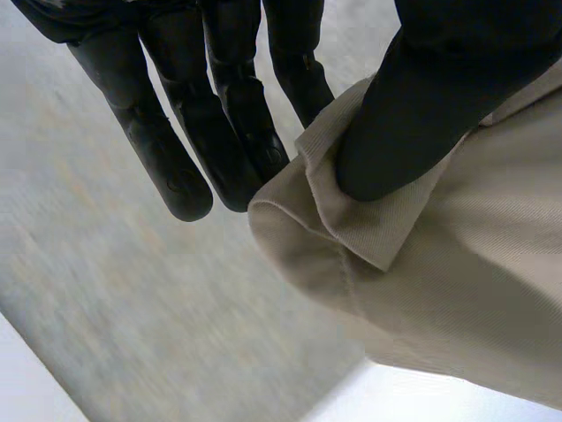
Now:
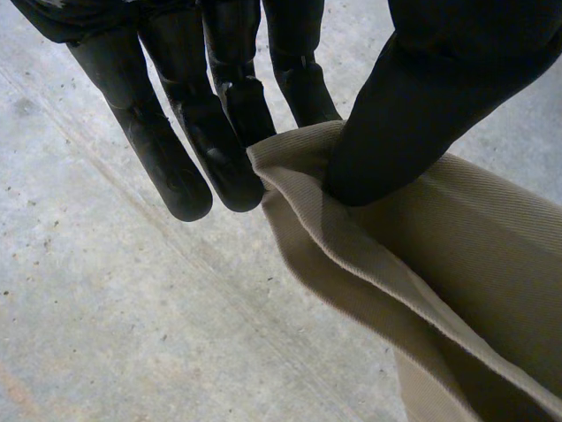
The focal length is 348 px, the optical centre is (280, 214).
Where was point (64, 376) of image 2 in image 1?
[115, 179]
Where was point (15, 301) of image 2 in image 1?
[68, 105]
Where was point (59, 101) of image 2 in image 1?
out of view
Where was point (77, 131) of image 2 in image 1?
out of view
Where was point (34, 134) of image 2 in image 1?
out of view
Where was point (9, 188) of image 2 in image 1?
out of view
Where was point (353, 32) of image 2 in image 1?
out of view
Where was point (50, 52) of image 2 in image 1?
out of view
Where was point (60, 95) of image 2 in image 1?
out of view
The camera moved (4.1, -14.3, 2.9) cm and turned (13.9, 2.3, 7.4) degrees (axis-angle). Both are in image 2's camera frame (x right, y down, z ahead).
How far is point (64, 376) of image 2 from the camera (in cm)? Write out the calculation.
Same point in image 1: (115, 179)
Lens distortion: small
With the camera's turn undone = (115, 179) rotated by (-13.9, -2.3, -7.4) degrees = (98, 287)
Parallax in y = 287 − 376 = -89 px
Pixels from centre = 287 − 214 = 73 px
Depth = (focal length × move down − pixels from centre × move ahead) / parallax = (348 × (-14.3) − 73 × 2.9) / (-89) = (-4976.4 − 211.7) / (-89) = -5188.1 / (-89) = 58.3 cm
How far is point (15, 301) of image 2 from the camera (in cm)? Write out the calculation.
Same point in image 1: (68, 105)
Lens distortion: small
With the camera's turn undone = (68, 105) rotated by (-13.9, -2.3, -7.4) degrees = (50, 219)
Parallax in y = 219 − 301 = -82 px
Pixels from centre = 219 − 214 = 5 px
Depth = (focal length × move down − pixels from centre × move ahead) / parallax = (348 × (-14.3) − 5 × 2.9) / (-82) = (-4976.4 − 14.5) / (-82) = -4990.9 / (-82) = 60.9 cm
